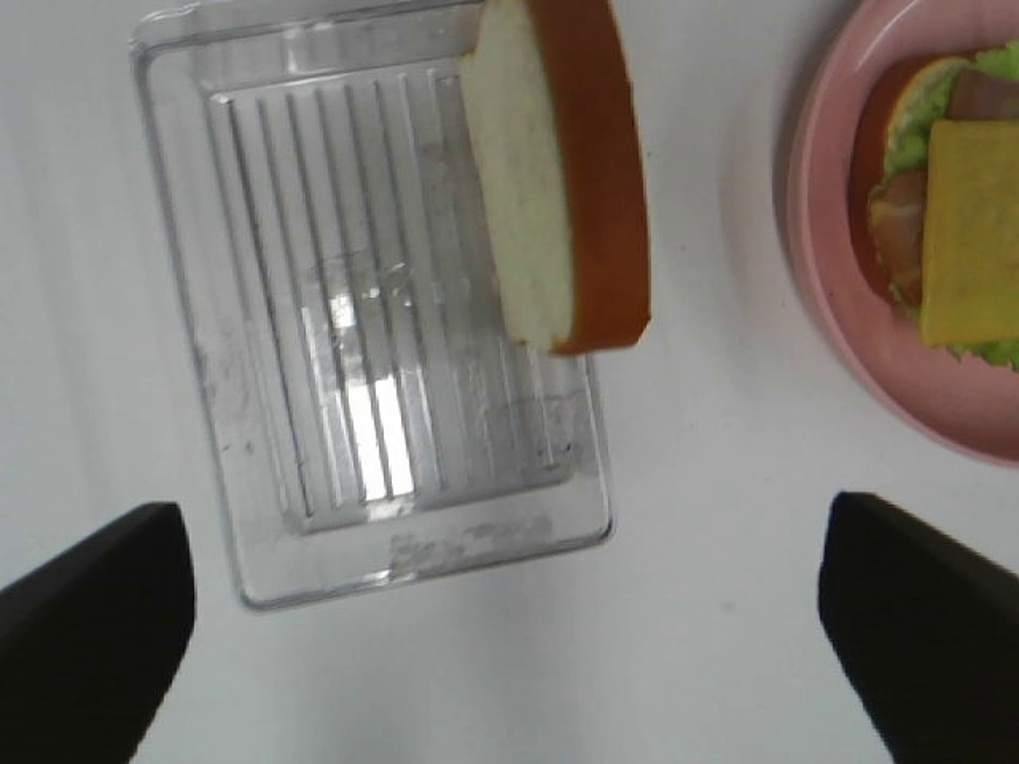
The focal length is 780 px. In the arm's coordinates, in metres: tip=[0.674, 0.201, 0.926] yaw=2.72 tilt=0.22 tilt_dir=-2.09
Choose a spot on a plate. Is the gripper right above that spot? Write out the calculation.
Plate: pixel (964, 401)
Going straight down, the gripper lands at: (485, 354)
Offset right in the picture ≈ 0.195 m
Offset up in the picture ≈ -0.015 m
Picture right, in the arm's axes = (cos(yaw), sin(yaw)) = (cos(2.72), sin(2.72)) = (-0.912, 0.409)
Picture up, in the arm's axes = (-sin(yaw), cos(yaw)) = (-0.409, -0.912)
Move = offset right · picture right + offset up · picture up = 0.195 · (-0.912, 0.409) + (-0.015) · (-0.409, -0.912) = (-0.172, 0.093) m
New position = tip + move = (0.674, 0.201) + (-0.172, 0.093) = (0.502, 0.294) m
Length of the move = √((-0.172)² + 0.093²) = 0.196 m
Lined up (within 0.02 m)? 0.196 ≥ 0.02, so no
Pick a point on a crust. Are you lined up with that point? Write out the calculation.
Crust: pixel (578, 38)
Going straight down, the gripper lands at: (485, 354)
Offset right in the picture ≈ 0.018 m
Offset up in the picture ≈ 0.095 m
Picture right, in the arm's axes = (cos(yaw), sin(yaw)) = (cos(2.72), sin(2.72)) = (-0.912, 0.409)
Picture up, in the arm's axes = (-sin(yaw), cos(yaw)) = (-0.409, -0.912)
Move = offset right · picture right + offset up · picture up = 0.018 · (-0.912, 0.409) + 0.095 · (-0.409, -0.912) = (-0.055, -0.079) m
New position = tip + move = (0.674, 0.201) + (-0.055, -0.079) = (0.619, 0.122) m
Length of the move = √((-0.055)² + (-0.079)²) = 0.096 m
Lined up (within 0.02 m)? 0.096 ≥ 0.02, so no
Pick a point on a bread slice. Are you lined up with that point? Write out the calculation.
Bread slice: pixel (543, 78)
Going straight down, the gripper lands at: (485, 354)
Offset right in the picture ≈ 0.010 m
Offset up in the picture ≈ 0.086 m
Picture right, in the arm's axes = (cos(yaw), sin(yaw)) = (cos(2.72), sin(2.72)) = (-0.912, 0.409)
Picture up, in the arm's axes = (-sin(yaw), cos(yaw)) = (-0.409, -0.912)
Move = offset right · picture right + offset up · picture up = 0.010 · (-0.912, 0.409) + 0.086 · (-0.409, -0.912) = (-0.044, -0.074) m
New position = tip + move = (0.674, 0.201) + (-0.044, -0.074) = (0.630, 0.127) m
Length of the move = √((-0.044)² + (-0.074)²) = 0.086 m
Lined up (within 0.02 m)? 0.086 ≥ 0.02, so no
